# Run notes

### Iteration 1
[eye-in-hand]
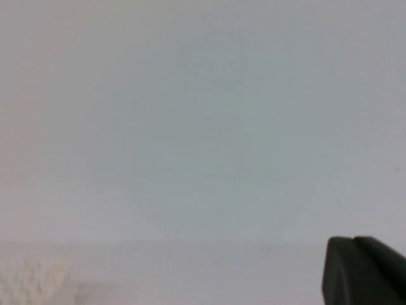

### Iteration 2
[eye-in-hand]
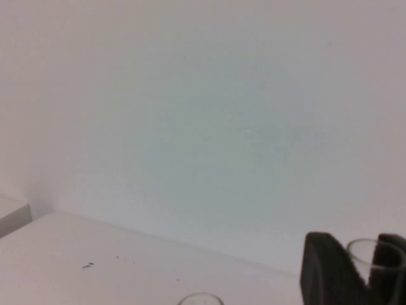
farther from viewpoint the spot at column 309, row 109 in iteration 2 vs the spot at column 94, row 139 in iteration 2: The spot at column 94, row 139 in iteration 2
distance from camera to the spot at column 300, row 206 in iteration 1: 56 centimetres
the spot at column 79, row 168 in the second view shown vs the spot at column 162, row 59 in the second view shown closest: The spot at column 162, row 59 in the second view shown
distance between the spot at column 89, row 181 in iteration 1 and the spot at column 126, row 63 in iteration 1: 19 centimetres
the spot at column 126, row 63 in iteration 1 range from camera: 52 centimetres
